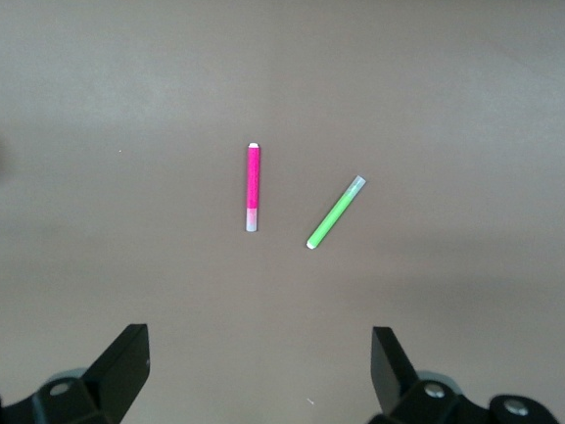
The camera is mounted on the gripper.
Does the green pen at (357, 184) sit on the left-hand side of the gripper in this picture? No.
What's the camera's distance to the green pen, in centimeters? Approx. 57.2 centimeters.
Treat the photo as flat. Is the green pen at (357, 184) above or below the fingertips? Above.
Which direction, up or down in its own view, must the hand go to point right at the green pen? Up.
